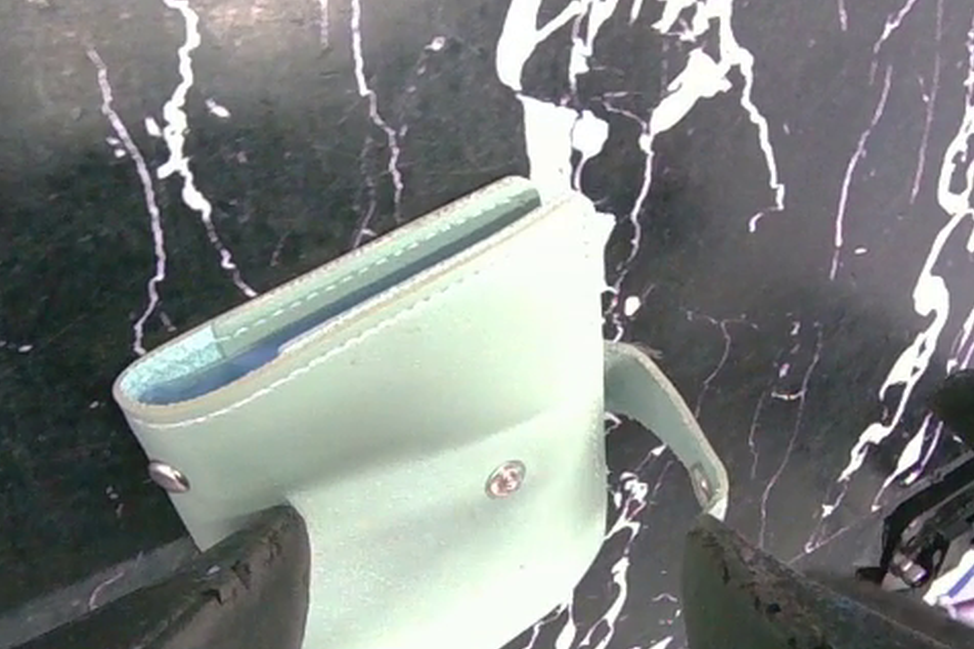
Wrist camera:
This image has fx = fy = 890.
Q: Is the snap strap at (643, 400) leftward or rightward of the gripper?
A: Easy: right.
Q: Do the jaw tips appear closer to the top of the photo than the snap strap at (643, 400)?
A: No.
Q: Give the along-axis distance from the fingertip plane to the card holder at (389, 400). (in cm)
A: Around 0.8 centimetres forward.
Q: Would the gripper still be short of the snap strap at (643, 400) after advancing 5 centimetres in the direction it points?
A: no
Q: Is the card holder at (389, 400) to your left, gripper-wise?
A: yes
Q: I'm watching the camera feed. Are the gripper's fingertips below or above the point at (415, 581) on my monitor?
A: In the picture, the gripper's fingertips are above the point at (415, 581).
